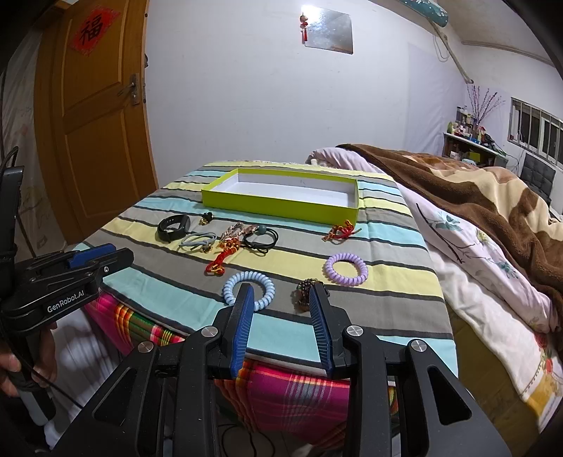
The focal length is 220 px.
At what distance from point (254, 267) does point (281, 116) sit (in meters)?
1.398

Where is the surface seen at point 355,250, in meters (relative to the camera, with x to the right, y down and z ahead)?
(0.103, 0.020, 0.281)

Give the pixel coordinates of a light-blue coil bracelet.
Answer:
(269, 288)

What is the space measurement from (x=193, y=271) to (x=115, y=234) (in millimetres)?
216

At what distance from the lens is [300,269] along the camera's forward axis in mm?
253

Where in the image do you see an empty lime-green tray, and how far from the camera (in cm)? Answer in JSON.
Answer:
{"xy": [282, 208], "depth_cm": 34.6}

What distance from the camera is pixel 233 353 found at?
71 mm

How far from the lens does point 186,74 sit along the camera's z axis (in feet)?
3.392

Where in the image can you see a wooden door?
[95,116]

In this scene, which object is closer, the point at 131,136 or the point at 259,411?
the point at 259,411

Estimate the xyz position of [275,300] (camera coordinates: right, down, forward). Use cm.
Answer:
(-0.4, 6.5, 21.2)

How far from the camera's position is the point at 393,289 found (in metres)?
0.216

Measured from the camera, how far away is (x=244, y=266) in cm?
25.6

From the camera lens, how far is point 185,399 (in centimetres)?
4.4

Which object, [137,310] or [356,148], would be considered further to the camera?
[356,148]

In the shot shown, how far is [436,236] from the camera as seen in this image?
0.438m

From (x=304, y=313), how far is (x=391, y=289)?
10.5cm

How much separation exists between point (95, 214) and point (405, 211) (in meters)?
1.671

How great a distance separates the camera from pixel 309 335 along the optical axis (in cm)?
17.5

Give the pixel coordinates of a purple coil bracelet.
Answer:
(346, 269)

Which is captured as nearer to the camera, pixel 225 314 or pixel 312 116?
pixel 225 314

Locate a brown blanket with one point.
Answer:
(475, 190)
